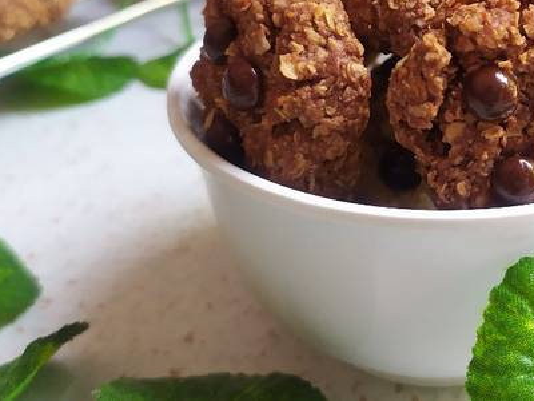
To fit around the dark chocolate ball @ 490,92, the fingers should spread 1.1 cm.
